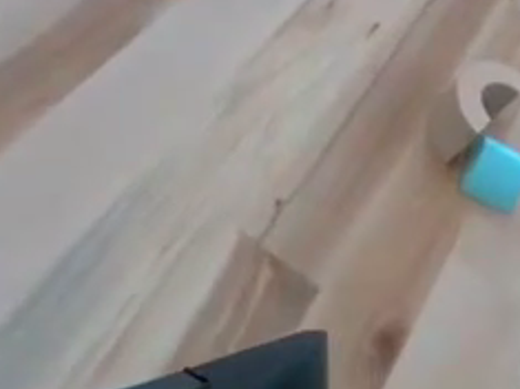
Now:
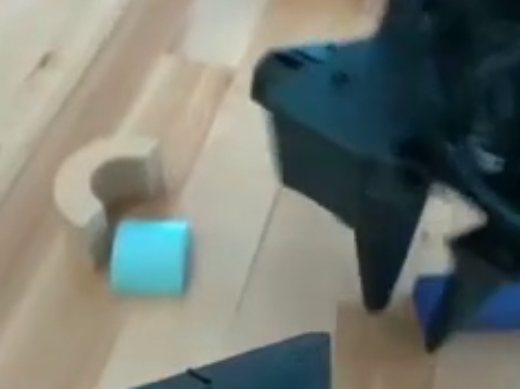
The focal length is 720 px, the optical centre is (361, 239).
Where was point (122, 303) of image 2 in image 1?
[466, 201]
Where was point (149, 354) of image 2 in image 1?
[482, 252]
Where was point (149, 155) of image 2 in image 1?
out of view
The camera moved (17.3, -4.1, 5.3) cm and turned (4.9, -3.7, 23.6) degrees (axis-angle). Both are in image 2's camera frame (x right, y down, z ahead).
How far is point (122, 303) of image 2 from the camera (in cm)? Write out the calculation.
Same point in image 1: (466, 201)
Lens distortion: small
Without the rotation = (466, 201) rotated by (-4.9, 3.7, -23.6) degrees = (501, 212)
Parallax in x = 501 − 122 = 379 px
Pixels from centre = 501 − 361 = 140 px
Depth = (focal length × move right − pixels from centre × move ahead) / parallax = (720 × 17.3 − 140 × 5.3) / 379 = (12456 − 742) / 379 = 11714 / 379 = 30.9 cm
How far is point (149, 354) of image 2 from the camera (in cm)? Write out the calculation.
Same point in image 1: (482, 252)
Lens distortion: small
Without the rotation = (482, 252) rotated by (-4.9, 3.7, -23.6) degrees = (537, 253)
Parallax in x = 537 − 149 = 388 px
Pixels from centre = 537 − 361 = 176 px
Depth = (focal length × move right − pixels from centre × move ahead) / parallax = (720 × 17.3 − 176 × 5.3) / 388 = (12456 − 932.8) / 388 = 11523.2 / 388 = 29.7 cm
